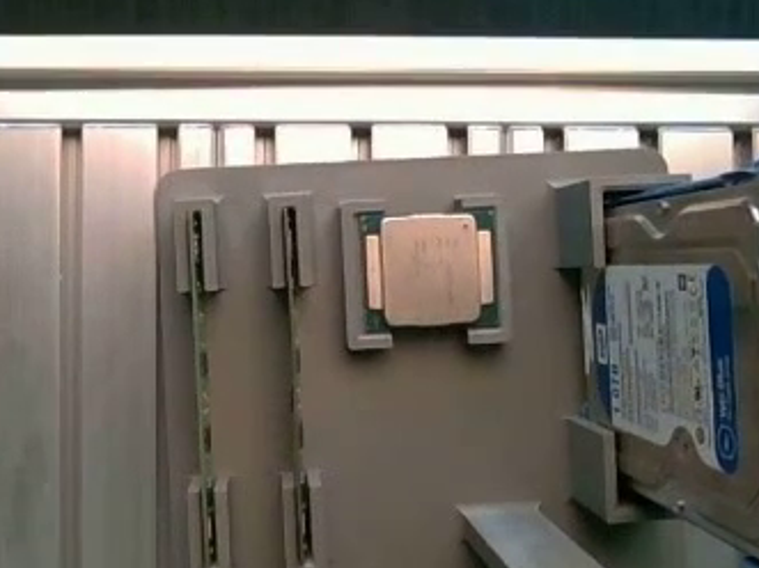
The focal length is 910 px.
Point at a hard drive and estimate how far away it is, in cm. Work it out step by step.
Location: (737, 376)
Endpoints: (727, 185), (749, 555)
Size in pixels = sqrt((749 - 727)**2 + (555 - 185)**2) = 371 px
True size ~ 10.2 cm
Distance = focal length * true size / size in pixels = 910 * 10.2 / 371 = 25.0 cm
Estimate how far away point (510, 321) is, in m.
0.354
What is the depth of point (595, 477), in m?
0.339
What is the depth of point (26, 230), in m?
0.373
